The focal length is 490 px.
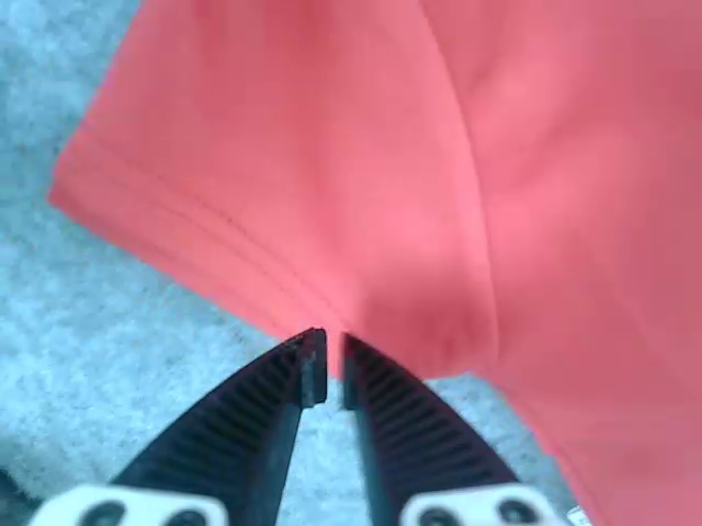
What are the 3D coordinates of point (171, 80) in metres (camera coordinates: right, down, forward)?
(-0.047, -0.045, 0.122)

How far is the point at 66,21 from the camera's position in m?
0.117

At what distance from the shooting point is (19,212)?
143 millimetres

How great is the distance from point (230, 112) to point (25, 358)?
120 mm

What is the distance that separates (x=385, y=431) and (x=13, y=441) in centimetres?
17.8

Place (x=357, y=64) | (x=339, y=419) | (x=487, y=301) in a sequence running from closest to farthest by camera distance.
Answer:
(x=357, y=64), (x=487, y=301), (x=339, y=419)

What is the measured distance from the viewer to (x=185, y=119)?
0.417 ft

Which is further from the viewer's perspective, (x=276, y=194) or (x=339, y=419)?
(x=339, y=419)

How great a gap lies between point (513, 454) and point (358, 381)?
10.2 cm

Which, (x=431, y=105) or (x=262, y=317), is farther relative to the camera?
(x=262, y=317)

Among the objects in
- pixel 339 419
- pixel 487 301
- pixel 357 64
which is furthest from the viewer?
pixel 339 419

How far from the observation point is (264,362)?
11.4 cm

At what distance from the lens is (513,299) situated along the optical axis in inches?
5.95

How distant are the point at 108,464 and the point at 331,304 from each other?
0.404ft

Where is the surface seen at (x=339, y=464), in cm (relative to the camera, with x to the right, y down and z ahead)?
(-0.8, 7.8, 19.1)

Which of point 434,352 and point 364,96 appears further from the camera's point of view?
point 434,352

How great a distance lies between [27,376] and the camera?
6.95 inches

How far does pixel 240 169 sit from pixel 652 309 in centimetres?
12.8

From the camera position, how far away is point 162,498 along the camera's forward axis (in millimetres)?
73

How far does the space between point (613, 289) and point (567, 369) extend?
0.102 ft

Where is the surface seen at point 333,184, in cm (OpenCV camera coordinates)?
(-0.8, -2.2, 13.5)

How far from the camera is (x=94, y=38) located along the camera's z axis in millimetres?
118

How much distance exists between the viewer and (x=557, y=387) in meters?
0.164
